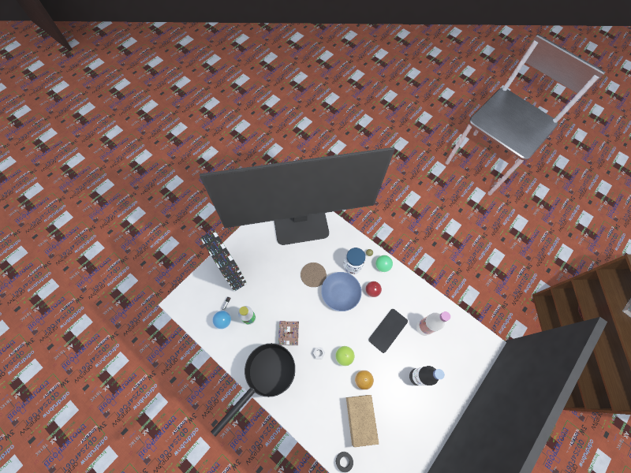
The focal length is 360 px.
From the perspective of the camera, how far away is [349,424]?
121.7 cm

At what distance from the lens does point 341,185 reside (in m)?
1.29

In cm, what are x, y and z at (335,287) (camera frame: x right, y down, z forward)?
(7.9, 20.0, 141.7)

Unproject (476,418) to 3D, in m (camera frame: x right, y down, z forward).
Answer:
(0.510, 0.578, 1.141)

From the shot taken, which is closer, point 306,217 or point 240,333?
point 240,333

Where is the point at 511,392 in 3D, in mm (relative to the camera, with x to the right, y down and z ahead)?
(578, 462, 1064)

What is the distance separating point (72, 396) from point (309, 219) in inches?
67.97

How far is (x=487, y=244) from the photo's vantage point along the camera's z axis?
2.47m

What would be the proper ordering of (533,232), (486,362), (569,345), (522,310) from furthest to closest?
(533,232) > (522,310) > (486,362) > (569,345)

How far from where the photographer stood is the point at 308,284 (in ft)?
4.65

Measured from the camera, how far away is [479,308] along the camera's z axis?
7.512 ft

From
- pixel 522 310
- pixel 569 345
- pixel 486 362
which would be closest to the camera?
pixel 569 345

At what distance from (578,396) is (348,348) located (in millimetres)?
1707

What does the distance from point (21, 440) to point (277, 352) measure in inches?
67.04

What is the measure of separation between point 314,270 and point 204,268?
43.7cm

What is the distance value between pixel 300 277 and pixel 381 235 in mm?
1172

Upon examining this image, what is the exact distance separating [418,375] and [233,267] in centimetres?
71.6

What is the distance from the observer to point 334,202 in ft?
4.59

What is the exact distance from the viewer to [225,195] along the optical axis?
1.20 meters

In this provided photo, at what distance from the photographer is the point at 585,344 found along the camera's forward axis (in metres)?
0.91

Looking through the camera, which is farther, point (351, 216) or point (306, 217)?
point (351, 216)

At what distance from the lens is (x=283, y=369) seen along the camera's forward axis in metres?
1.29
